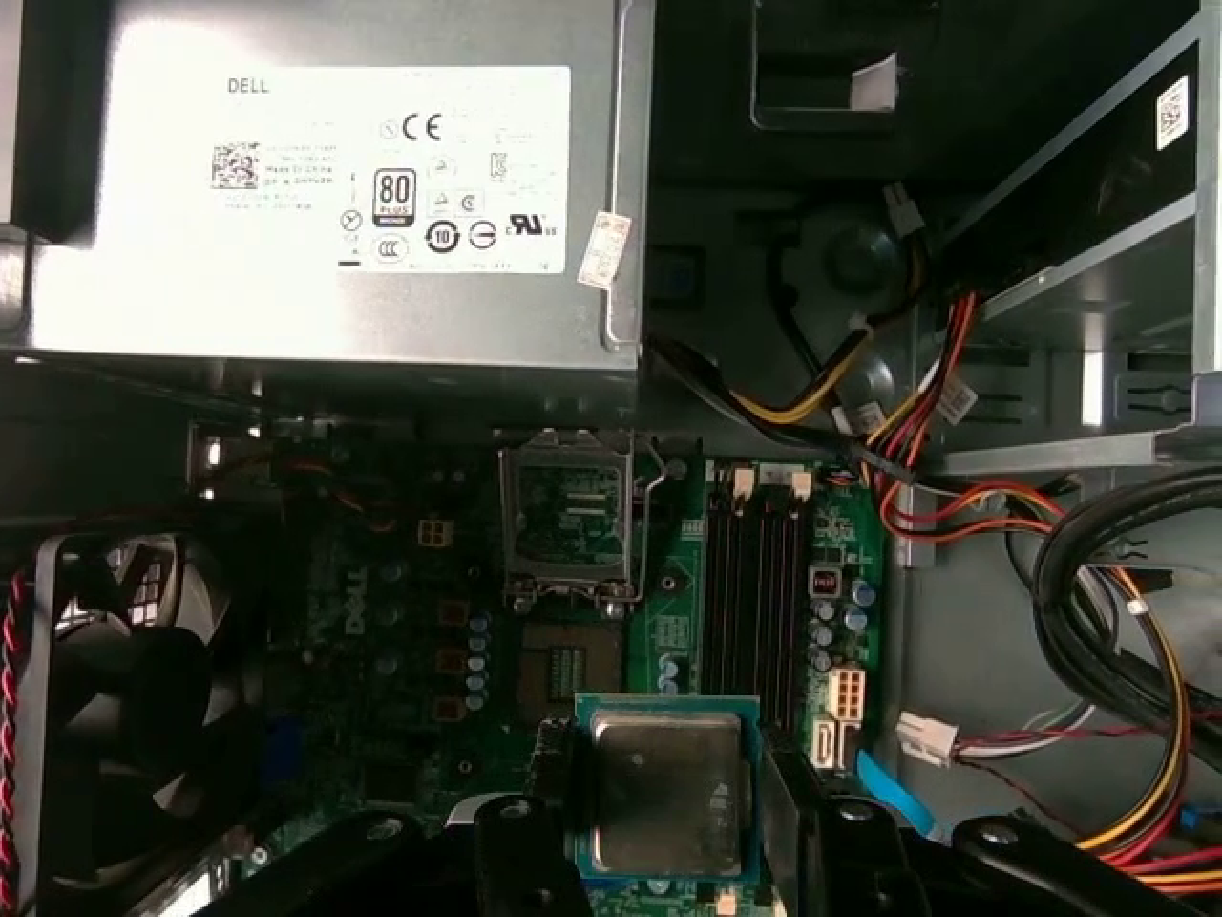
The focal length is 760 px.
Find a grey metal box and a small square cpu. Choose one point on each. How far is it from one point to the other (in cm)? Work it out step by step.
Grey metal box: pixel (180, 276), depth ≈ 15.6 cm
Small square cpu: pixel (673, 759), depth ≈ 14.9 cm
Gap across the image ≈ 14.1 cm
Depth gap = 15.6 - 14.9 = 0.7 cm
Straight-line distance = sqrt(gap across the image^2 + depth gap^2) = sqrt(14.1^2 + 0.7^2) = 14.1 cm
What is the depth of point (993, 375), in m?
0.288
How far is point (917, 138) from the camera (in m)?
0.244
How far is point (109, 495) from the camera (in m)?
0.210
